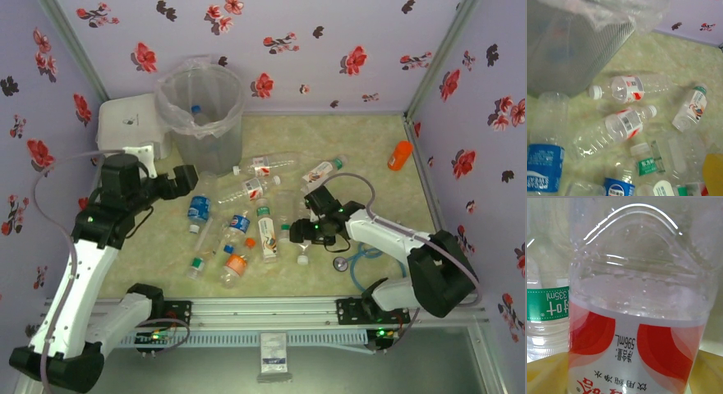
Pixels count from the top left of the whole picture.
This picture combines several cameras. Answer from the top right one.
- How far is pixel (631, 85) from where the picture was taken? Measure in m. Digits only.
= 0.45
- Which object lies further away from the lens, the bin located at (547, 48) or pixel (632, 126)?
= pixel (632, 126)
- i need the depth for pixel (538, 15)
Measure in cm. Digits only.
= 20
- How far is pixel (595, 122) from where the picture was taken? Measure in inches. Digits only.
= 15
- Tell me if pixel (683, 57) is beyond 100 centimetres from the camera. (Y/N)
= N.
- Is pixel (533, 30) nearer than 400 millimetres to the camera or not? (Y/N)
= Y.
